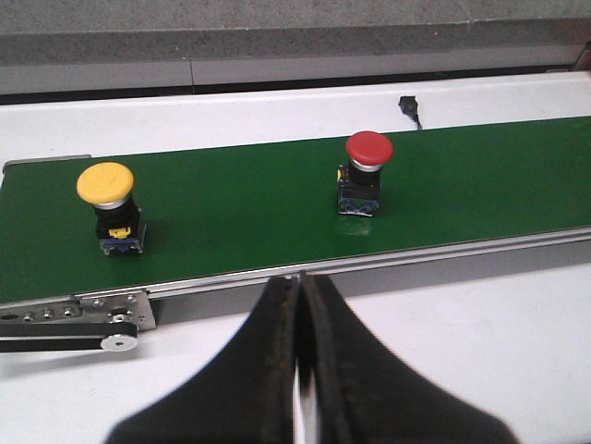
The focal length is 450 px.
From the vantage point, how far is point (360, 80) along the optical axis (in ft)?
2.163

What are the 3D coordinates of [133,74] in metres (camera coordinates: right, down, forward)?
(-0.209, -0.163, 0.584)

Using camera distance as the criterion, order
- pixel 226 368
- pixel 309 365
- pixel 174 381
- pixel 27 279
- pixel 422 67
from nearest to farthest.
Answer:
pixel 226 368
pixel 309 365
pixel 27 279
pixel 174 381
pixel 422 67

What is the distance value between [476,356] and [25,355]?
1.274 feet

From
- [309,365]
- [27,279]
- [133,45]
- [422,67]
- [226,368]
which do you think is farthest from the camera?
[422,67]

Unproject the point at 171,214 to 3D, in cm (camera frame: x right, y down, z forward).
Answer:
(-11.1, 1.1, 40.2)

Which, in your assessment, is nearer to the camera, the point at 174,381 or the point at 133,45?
the point at 174,381

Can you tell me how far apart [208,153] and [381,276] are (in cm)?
21.3

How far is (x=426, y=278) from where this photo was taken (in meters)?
0.456

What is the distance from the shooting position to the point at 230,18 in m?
0.563

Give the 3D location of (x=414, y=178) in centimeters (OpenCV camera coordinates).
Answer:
(11.7, -2.3, 44.8)

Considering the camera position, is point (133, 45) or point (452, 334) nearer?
point (452, 334)

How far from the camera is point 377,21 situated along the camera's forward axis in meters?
0.582

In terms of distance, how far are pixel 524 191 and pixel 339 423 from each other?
17.39 inches

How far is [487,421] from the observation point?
0.194 ft

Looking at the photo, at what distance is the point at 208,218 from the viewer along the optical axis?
402 millimetres

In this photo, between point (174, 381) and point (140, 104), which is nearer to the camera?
point (174, 381)

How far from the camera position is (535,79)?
2.262 feet

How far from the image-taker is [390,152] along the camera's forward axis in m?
0.380

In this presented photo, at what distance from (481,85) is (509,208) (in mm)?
307

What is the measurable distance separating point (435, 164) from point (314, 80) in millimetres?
255

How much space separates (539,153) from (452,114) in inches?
6.48

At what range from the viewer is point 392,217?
41.4cm
